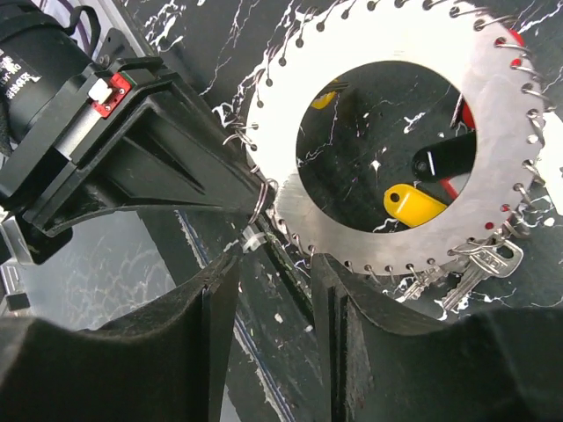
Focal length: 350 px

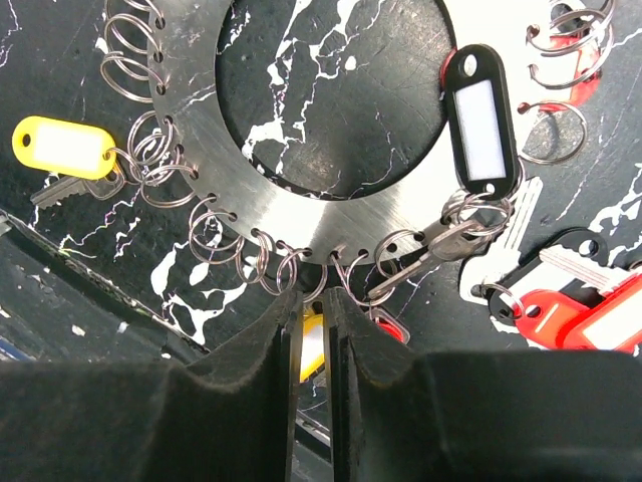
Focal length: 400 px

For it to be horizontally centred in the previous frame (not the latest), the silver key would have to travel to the left.
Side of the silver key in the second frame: right.
